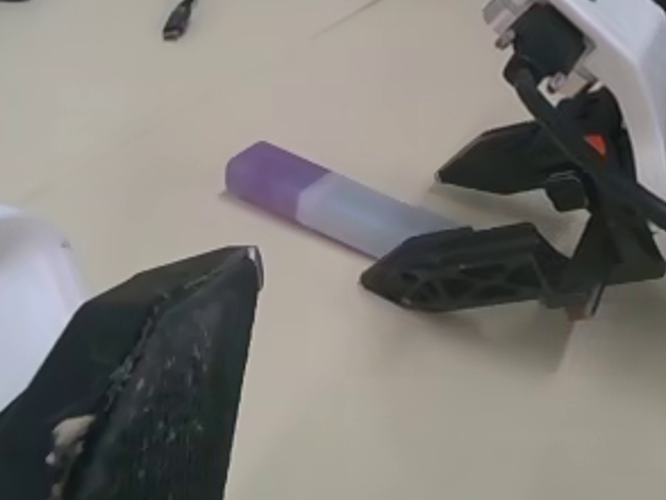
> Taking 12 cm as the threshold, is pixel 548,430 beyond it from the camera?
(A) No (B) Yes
B
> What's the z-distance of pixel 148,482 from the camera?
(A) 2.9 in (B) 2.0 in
A
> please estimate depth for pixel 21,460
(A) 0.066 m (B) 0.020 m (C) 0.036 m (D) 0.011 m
A
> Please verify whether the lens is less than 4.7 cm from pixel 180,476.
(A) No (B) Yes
A
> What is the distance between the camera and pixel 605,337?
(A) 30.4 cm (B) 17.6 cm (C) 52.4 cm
A
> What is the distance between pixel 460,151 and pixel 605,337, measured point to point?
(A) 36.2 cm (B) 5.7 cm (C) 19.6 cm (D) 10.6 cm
D
